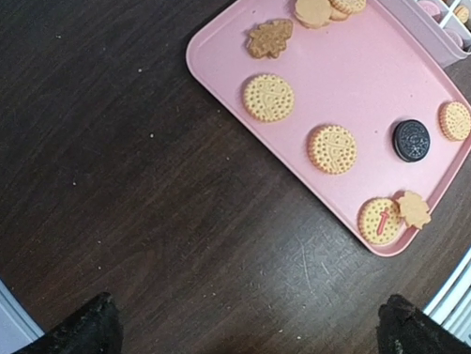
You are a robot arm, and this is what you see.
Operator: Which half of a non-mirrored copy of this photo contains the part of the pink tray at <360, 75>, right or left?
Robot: right
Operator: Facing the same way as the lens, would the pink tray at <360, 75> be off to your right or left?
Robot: right
